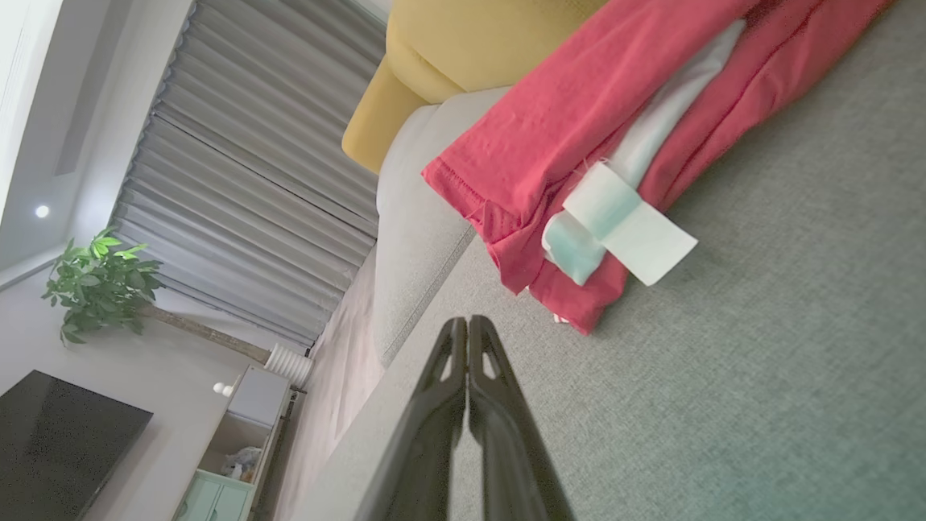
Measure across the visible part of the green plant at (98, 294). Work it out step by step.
Physical span: about 78.7 cm
Endpoints: (77, 343), (122, 242)
Apparent span = sqrt((122 - 77)^2 + (343 - 242)^2) = 111 px
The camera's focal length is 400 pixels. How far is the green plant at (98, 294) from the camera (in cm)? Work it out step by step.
Depth = focal length * physical span / apparent span = 400 * 78.7 / 111 = 283.6 cm
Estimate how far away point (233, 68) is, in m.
3.020
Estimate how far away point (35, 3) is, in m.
2.046
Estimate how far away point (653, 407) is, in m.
0.153
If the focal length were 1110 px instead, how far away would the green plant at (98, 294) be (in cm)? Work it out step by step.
Depth = focal length * physical span / apparent span = 1110 * 78.7 / 111 = 787.0 cm
